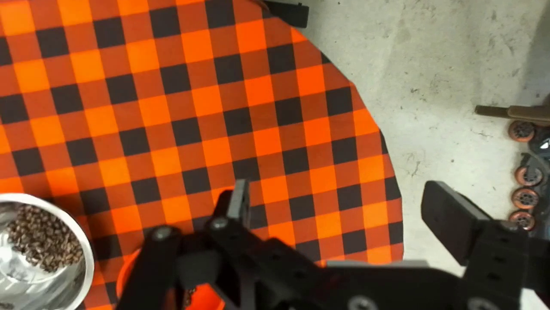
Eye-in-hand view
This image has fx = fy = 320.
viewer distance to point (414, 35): 124.4 centimetres
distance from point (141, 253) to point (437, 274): 8.9 centimetres
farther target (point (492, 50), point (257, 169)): point (492, 50)
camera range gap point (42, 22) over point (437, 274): 35.8 centimetres
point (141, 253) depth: 9.7 centimetres
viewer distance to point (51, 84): 46.6 centimetres
